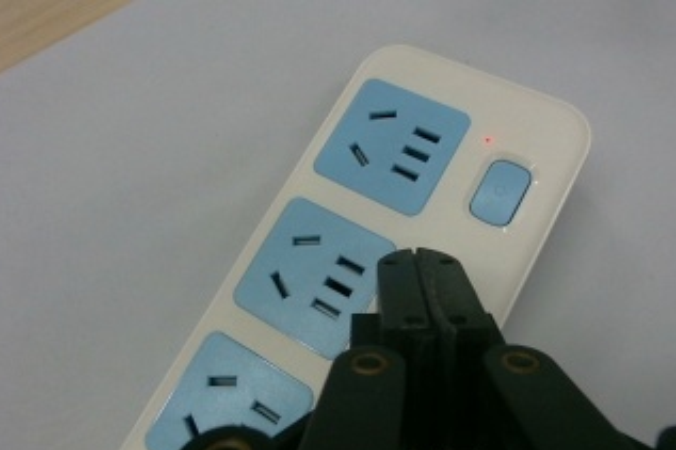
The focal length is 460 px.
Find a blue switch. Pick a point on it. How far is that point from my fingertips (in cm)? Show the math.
Where the fingertips would meet: at (419, 282), depth ≈ 11.2 cm
Blue switch: at (500, 193), depth ≈ 12.0 cm
Forward = object depth − fingertip depth = 12.0 − 11.2 = 0.8 cm
Right of the fingertips ≈ 2.2 cm
Down from the fingertips ≈ -2.3 cm
Total distance = √(forward² + right² + down²) = √(0.8² + 2.2² + (-2.3)²) = 3.3 cm
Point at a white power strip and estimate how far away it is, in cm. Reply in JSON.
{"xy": [278, 310], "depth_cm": 12.0}
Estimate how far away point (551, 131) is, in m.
0.12
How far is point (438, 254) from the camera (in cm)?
11.7
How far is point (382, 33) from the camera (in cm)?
17.7
